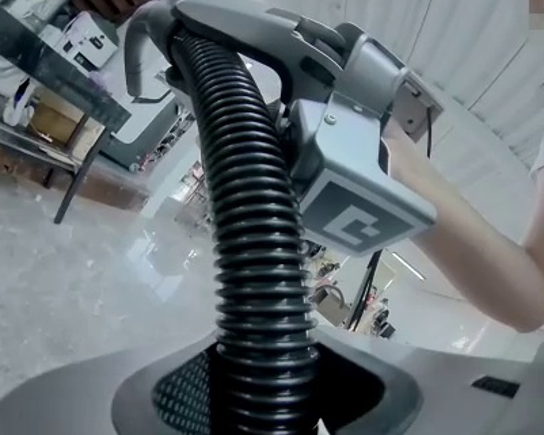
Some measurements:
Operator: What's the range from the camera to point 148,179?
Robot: 216.6 centimeters
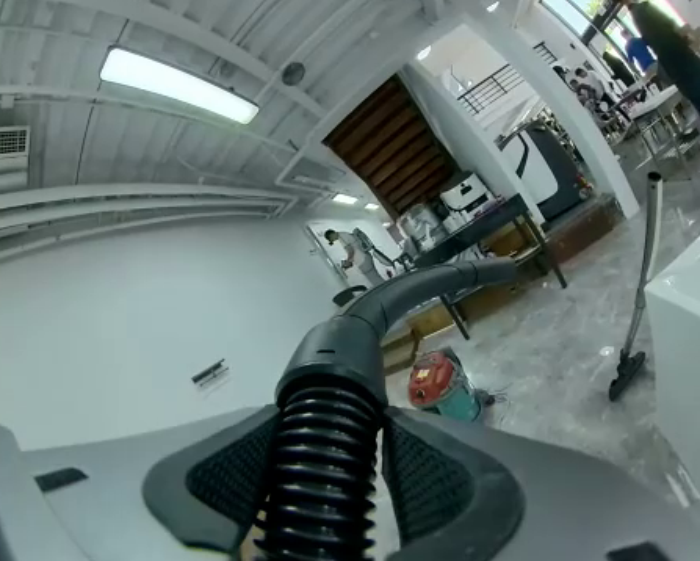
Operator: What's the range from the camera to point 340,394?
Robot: 9.6 centimeters
